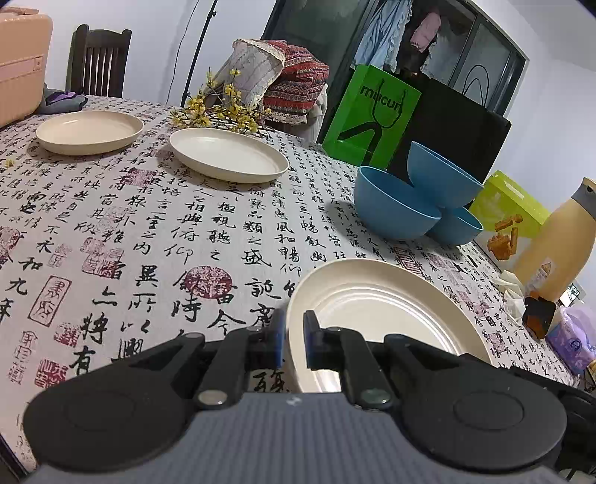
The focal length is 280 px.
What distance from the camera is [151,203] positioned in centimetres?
28.3

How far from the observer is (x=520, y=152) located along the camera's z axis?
213.1 centimetres

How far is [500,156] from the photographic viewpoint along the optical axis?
226.0cm

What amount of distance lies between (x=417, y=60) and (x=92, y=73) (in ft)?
9.858

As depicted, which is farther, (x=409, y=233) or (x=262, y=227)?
(x=409, y=233)

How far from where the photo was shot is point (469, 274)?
0.449 metres

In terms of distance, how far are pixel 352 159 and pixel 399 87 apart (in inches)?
9.62

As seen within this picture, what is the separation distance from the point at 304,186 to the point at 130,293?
0.348 m

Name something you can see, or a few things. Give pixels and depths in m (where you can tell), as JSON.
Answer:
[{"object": "tan bottle", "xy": [555, 242]}, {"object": "yellow-green snack box", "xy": [510, 208], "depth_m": 0.538}, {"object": "table", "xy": [156, 238], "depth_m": 0.244}, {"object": "large cream plate", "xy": [376, 309], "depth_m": 0.244}, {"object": "green bag", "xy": [372, 115], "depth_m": 0.649}, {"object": "chair", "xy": [99, 60], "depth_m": 0.684}]

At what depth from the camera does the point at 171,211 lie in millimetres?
285

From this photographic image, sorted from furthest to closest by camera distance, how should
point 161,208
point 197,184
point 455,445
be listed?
1. point 197,184
2. point 161,208
3. point 455,445

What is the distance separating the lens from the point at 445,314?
24.7cm

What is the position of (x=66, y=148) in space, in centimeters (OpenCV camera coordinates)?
(-31.6, -13.8, 26.9)

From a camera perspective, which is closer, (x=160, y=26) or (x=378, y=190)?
(x=378, y=190)

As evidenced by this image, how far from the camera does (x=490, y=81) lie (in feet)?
6.234

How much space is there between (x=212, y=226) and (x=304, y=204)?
166mm

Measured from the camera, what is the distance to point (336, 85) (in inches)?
76.09

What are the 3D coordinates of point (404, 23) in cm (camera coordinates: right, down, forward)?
(108.8, -224.2, 193.9)
